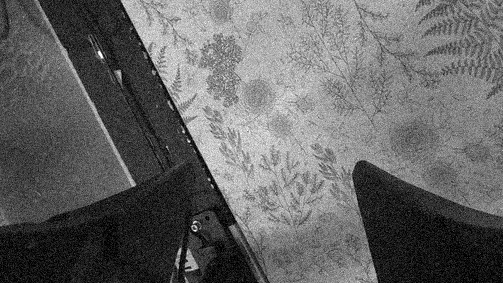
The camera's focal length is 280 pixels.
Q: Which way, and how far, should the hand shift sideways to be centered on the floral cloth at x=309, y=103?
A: right: 3.7cm
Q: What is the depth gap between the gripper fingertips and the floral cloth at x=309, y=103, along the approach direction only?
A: 13.8cm
